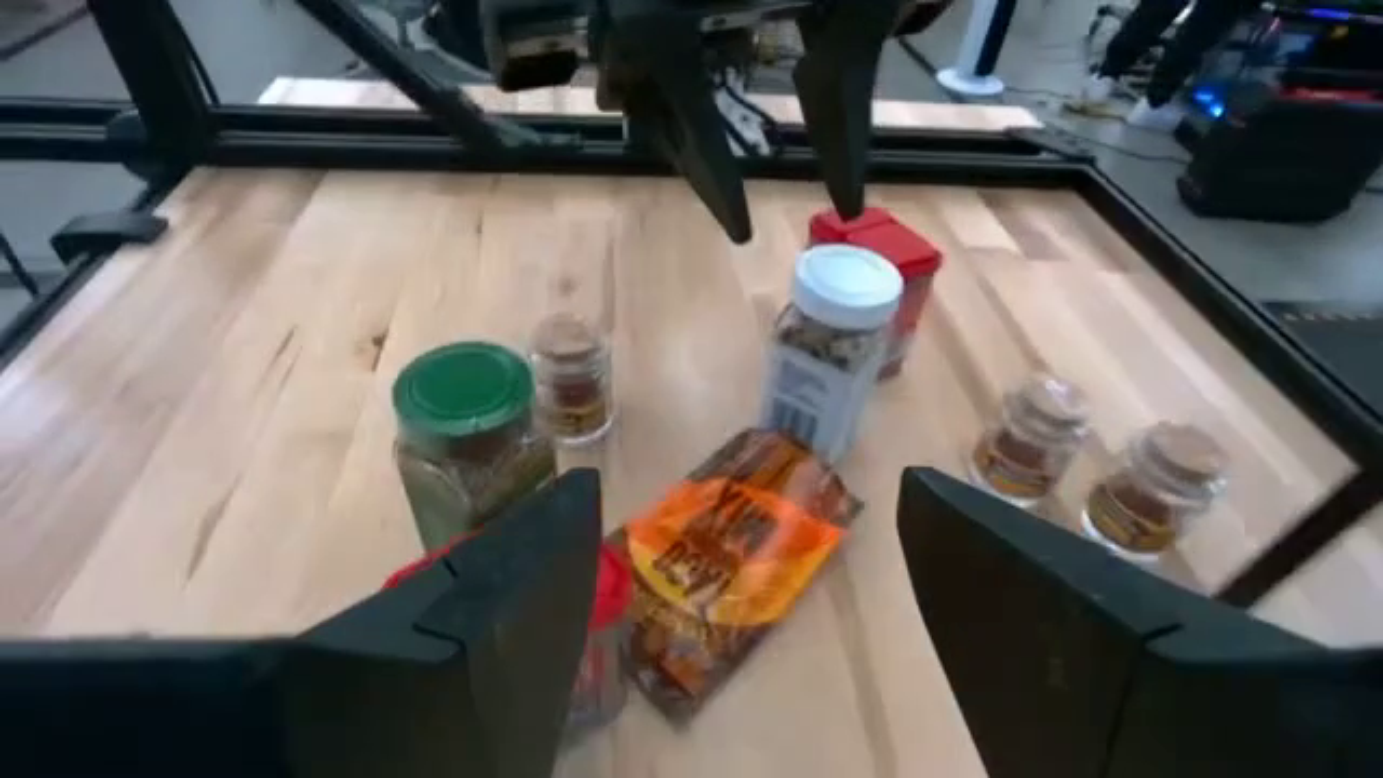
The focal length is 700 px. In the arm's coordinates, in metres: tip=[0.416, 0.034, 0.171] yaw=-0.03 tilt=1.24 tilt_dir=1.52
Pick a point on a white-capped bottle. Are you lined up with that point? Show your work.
White-capped bottle: pixel (833, 349)
Spot straight below the gripper: below the picture
Error right in the picture ≈ 0.054 m
Error up in the picture ≈ 0.164 m
Picture right, in the arm's axes = (cos(yaw), sin(yaw)) = (cos(-0.03), sin(-0.03)) = (1.000, -0.030)
Picture up, in the arm's axes = (-sin(yaw), cos(yaw)) = (0.030, 1.000)
Move = error right × picture right + error up × picture up = 0.054 × (1.000, -0.030) + 0.164 × (0.030, 1.000) = (0.059, 0.162) m
Target = tip + move = (0.416, 0.034) + (0.059, 0.162) = (0.475, 0.196) m
Length of the move = √(0.059² + 0.162²) = 0.172 m
Lined up (within 0.02 m)? 0.172 ≥ 0.02, so no
